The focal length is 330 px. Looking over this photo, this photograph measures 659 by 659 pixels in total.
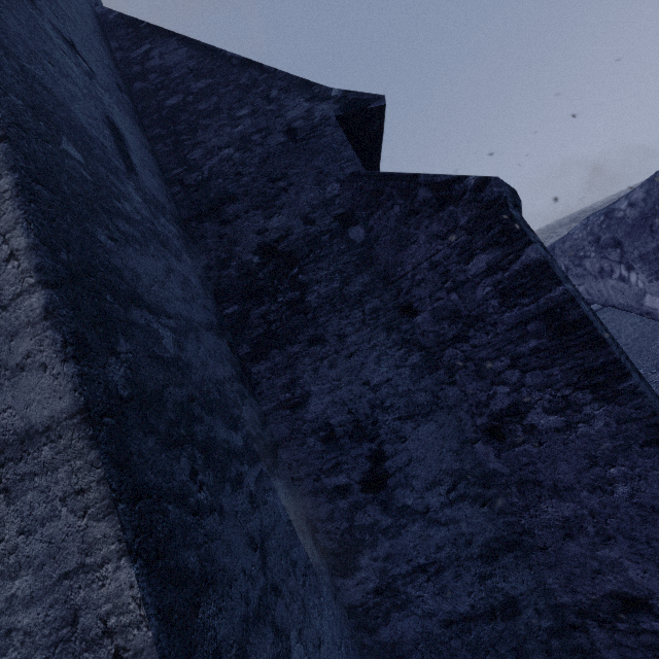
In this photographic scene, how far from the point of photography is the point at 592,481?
9.28 feet

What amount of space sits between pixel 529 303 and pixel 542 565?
2514 mm

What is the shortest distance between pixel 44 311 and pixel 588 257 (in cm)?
727

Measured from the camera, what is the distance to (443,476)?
343 cm

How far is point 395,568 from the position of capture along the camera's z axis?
332cm

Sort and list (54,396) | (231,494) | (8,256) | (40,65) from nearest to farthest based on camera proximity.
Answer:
(54,396)
(8,256)
(231,494)
(40,65)

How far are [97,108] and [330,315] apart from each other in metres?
3.13

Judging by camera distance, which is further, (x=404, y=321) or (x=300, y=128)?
(x=300, y=128)

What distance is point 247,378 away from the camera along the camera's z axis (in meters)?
3.79

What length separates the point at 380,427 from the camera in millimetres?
3594

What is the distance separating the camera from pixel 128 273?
2.30 m

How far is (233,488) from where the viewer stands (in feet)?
7.50

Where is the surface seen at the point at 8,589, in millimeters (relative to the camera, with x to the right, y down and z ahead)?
(-1257, 1019, 1291)

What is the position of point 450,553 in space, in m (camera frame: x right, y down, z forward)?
(1.21, 2.24, 3.29)

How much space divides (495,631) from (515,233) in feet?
12.3

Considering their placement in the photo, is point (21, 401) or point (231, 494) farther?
point (231, 494)

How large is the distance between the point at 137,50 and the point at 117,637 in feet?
23.0

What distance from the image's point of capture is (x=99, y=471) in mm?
1352

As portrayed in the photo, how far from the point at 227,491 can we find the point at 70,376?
1231 mm

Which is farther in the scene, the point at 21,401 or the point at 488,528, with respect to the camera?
the point at 488,528

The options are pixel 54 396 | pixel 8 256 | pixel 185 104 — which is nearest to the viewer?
pixel 54 396

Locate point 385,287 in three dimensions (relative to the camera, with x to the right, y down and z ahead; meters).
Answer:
(0.66, -0.49, 3.89)

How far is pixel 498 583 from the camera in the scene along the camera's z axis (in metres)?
3.20
